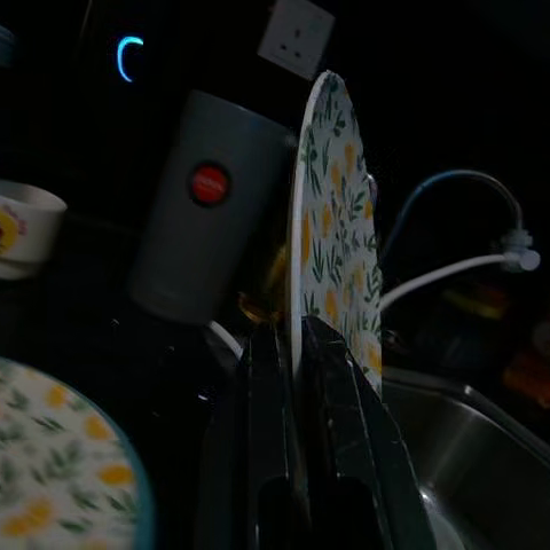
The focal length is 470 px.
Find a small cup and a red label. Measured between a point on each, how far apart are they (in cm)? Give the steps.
Small cup: at (15, 218), depth ≈ 42.8 cm
Red label: at (211, 183), depth ≈ 46.9 cm
Gap across the image ≈ 18.0 cm
Depth gap = 46.9 - 42.8 = 4.1 cm
Distance = sqrt(gap across the image^2 + depth gap^2) = sqrt(18.0^2 + 4.1^2) = 18.5 cm
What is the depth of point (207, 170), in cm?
46.6
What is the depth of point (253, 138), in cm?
46.2
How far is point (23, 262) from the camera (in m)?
0.453
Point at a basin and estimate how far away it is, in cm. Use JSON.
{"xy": [455, 447], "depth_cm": 73.0}
